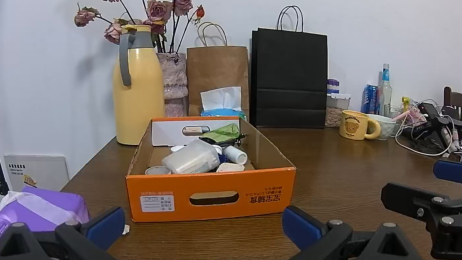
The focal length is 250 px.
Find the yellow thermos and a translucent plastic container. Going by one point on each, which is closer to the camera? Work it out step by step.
Yellow thermos: at (138, 91), depth: about 58.3 cm
Translucent plastic container: at (192, 158), depth: about 42.1 cm
Comparison: 42.1 < 58.3
Closer to the camera: translucent plastic container
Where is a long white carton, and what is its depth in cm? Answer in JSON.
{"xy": [179, 133], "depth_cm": 60.9}
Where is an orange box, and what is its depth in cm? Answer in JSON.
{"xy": [210, 196], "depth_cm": 32.3}
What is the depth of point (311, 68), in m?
0.737
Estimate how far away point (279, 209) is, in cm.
33.6
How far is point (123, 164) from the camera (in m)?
0.519
